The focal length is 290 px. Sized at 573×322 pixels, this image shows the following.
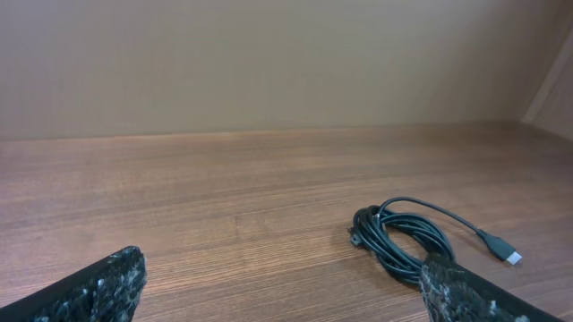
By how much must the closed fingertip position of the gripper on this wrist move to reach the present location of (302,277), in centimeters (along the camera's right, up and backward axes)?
(1.7, -9.0, -21.5)

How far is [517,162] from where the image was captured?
62.5 cm

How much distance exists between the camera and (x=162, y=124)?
58.2 cm

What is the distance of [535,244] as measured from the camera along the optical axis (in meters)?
0.392

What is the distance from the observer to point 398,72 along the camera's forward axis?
689 mm

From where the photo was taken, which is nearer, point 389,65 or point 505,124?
point 389,65

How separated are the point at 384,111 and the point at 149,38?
545 mm

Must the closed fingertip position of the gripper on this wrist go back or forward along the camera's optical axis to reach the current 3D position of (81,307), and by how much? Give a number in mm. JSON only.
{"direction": "back", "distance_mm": 28}

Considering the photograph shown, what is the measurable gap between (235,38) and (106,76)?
240mm

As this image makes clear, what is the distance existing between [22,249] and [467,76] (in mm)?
939

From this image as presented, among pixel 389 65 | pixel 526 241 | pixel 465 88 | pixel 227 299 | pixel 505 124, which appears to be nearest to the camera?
pixel 227 299

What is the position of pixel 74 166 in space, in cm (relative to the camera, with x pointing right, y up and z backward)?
(-33.6, -0.8, -45.5)

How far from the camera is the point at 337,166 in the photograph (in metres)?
0.535

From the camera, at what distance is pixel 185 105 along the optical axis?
578mm

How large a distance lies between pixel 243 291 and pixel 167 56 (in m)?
0.436

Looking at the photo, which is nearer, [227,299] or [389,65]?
[227,299]

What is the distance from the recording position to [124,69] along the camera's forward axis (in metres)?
0.515

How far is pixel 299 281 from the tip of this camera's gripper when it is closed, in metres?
0.230

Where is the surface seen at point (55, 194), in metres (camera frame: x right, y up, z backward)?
(-0.315, -0.044, -0.392)

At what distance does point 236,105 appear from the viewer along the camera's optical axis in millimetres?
610

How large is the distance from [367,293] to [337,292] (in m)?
0.031

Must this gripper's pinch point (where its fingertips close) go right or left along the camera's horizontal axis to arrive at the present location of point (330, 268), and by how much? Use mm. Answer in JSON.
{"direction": "right", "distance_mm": 50}

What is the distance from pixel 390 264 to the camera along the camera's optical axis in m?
0.317

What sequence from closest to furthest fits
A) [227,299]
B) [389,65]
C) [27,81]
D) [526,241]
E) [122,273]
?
1. [122,273]
2. [227,299]
3. [526,241]
4. [27,81]
5. [389,65]

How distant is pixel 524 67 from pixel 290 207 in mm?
829

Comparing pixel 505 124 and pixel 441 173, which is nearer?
pixel 441 173

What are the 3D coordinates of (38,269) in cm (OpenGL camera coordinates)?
(-24.8, -10.8, -28.7)
